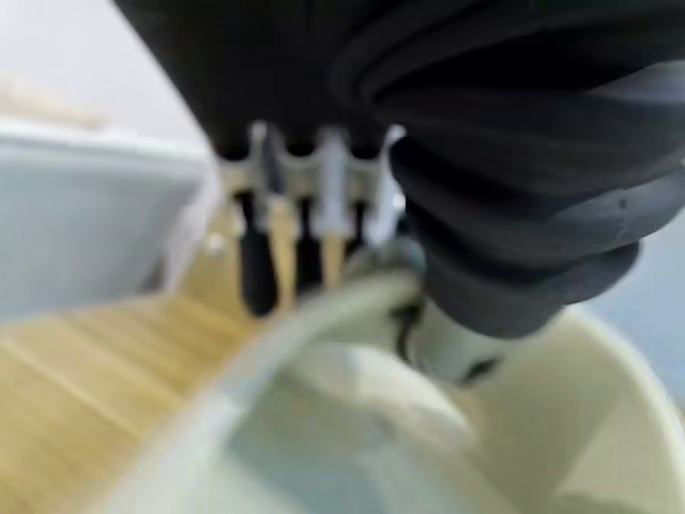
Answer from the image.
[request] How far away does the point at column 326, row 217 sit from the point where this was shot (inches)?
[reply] 5.8
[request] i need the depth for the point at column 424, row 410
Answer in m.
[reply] 0.178
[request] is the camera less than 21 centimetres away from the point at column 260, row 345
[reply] yes
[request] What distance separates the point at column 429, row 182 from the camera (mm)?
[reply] 74
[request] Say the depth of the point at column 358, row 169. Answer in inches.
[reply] 4.9
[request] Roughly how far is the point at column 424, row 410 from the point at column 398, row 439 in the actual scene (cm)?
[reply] 2.0
